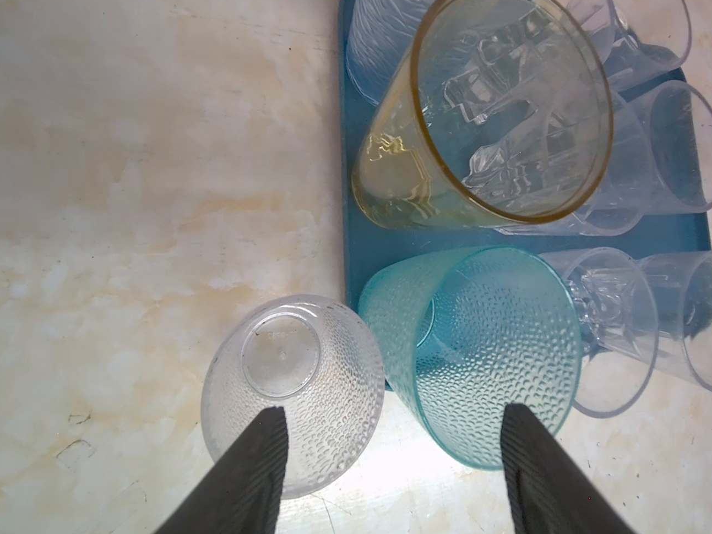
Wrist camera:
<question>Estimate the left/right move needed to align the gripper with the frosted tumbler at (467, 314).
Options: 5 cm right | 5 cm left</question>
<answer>5 cm right</answer>
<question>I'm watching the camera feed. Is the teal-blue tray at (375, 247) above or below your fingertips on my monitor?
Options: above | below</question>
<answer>above</answer>
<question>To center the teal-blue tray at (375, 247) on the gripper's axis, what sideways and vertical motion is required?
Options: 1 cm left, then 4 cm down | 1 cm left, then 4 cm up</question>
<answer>1 cm left, then 4 cm down</answer>
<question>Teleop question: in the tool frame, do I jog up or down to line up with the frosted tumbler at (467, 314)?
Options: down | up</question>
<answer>down</answer>
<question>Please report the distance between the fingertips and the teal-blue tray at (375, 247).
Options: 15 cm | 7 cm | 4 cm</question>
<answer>15 cm</answer>
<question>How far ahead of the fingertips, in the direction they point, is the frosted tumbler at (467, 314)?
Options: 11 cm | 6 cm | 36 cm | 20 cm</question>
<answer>11 cm</answer>
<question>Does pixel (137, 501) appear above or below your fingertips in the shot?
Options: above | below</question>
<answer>below</answer>
